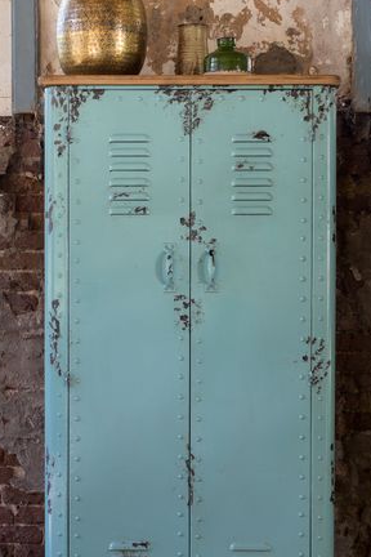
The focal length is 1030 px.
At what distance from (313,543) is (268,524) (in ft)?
0.50

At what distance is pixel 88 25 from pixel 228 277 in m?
0.93

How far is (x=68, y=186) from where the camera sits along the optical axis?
126 inches

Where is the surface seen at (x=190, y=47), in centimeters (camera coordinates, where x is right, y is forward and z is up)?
(1, 357, 80)

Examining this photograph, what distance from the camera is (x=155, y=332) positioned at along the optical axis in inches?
126

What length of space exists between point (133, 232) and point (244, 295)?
0.40 metres

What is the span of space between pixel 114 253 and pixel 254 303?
18.3 inches

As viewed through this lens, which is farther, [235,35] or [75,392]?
[235,35]

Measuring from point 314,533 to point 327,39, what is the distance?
1790 mm

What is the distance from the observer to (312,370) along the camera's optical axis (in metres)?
3.20

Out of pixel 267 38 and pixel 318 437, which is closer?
pixel 318 437

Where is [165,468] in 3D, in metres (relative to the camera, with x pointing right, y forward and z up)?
(-0.06, 3.19, -0.59)

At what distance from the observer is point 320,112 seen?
3212 millimetres

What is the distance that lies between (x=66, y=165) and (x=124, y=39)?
48 cm

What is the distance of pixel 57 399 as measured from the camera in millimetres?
3194

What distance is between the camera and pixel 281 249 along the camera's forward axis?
10.5ft

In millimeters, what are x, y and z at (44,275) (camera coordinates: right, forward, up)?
(-487, 3532, 11)

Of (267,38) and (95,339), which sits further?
(267,38)

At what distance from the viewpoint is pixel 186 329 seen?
126 inches

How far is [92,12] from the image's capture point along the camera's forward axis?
3316 mm

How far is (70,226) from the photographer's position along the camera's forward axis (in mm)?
3188
